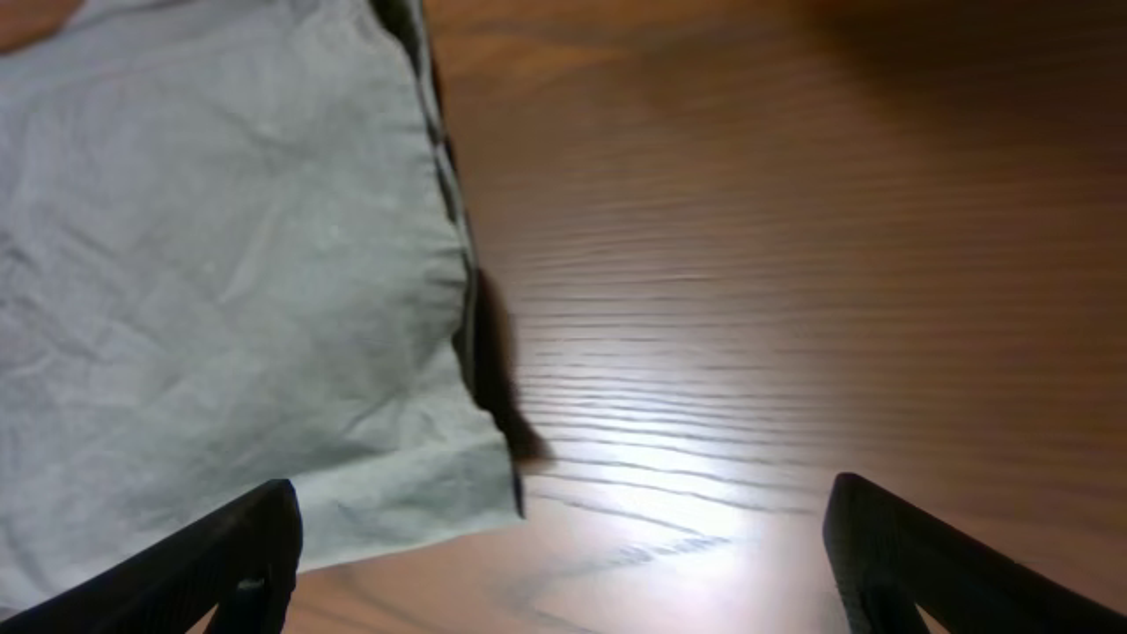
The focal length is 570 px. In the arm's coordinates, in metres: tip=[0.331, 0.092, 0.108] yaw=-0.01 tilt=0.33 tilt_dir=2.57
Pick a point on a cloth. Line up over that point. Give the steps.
Cloth: at (233, 245)
Where the gripper would land: (654, 330)
Error right in the picture ≈ -0.188 m
Error up in the picture ≈ 0.023 m
Picture right, in the arm's axes = (cos(yaw), sin(yaw)) = (cos(-0.01), sin(-0.01)) = (1.000, -0.010)
Picture up, in the arm's axes = (-sin(yaw), cos(yaw)) = (0.010, 1.000)
Move = error right * picture right + error up * picture up = -0.188 * (1.000, -0.010) + 0.023 * (0.010, 1.000) = (-0.188, 0.025) m
Target = tip + move = (0.331, 0.092) + (-0.188, 0.025) = (0.143, 0.117) m
Distance to move = sqrt((-0.188)^2 + 0.025^2) = 0.190 m
Lined up to begin with (within 0.02 m)? 0.190 >= 0.02, so no
